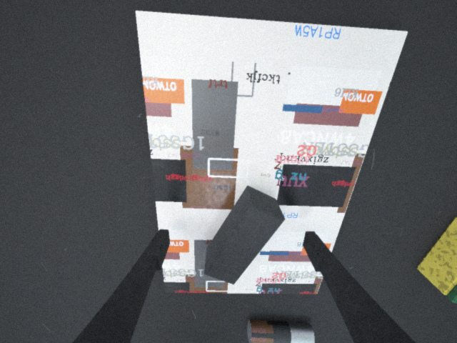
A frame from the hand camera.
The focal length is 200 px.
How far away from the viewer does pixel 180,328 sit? The depth at pixel 180,328 is 0.234 m.
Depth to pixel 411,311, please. The depth at pixel 411,311 is 0.233 m.
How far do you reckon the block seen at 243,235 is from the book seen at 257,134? Between the block seen at 243,235 and the book seen at 257,134, the distance is 0.067 m.
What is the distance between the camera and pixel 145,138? The range from the camera to pixel 145,138 is 0.143 m.
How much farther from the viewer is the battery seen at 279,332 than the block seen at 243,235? Subtracting the depth of the block seen at 243,235 from that of the battery seen at 279,332 gives 0.083 m.
